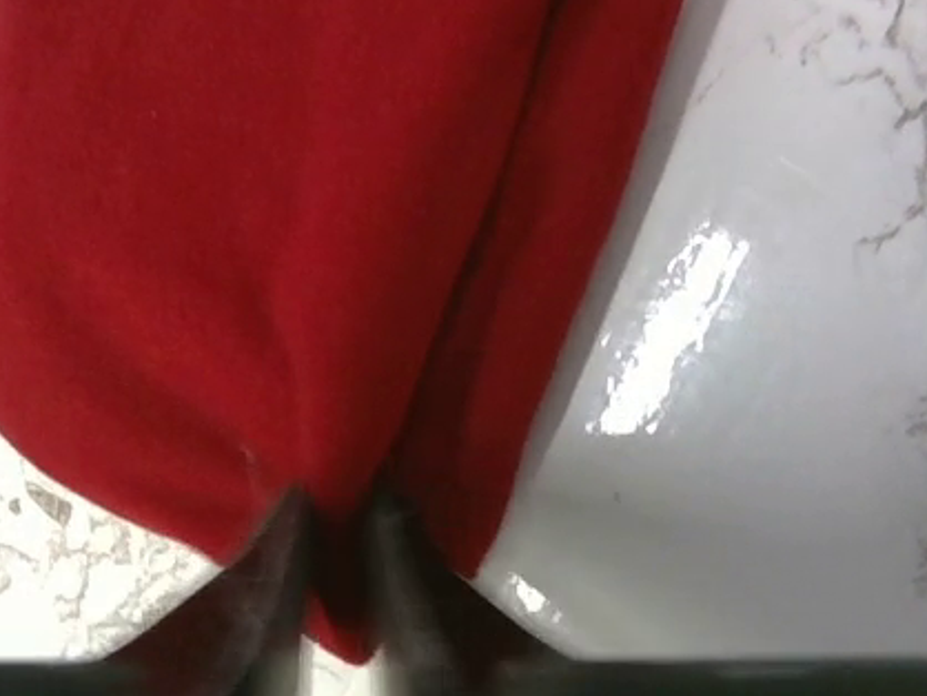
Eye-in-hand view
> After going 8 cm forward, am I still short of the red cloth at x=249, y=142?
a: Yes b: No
b
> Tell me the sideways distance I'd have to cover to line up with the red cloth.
Left 1.5 cm
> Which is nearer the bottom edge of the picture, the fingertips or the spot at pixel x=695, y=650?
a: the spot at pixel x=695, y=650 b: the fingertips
a
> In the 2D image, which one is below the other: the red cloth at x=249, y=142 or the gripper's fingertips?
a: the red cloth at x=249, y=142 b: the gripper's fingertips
b
